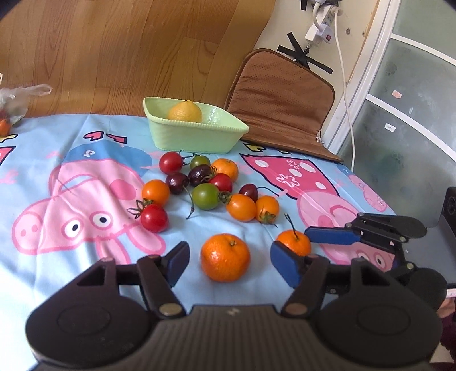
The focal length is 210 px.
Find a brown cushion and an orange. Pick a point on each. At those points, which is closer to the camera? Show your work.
Brown cushion: pixel (284, 103), depth ≈ 56.4 cm
Orange: pixel (225, 255), depth ≈ 15.4 cm
Depths: 15.4 < 56.4
Closer: orange
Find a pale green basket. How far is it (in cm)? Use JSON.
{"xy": [221, 130], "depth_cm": 31.0}
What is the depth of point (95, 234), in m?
0.153
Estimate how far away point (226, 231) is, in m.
0.214
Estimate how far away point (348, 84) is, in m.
0.611
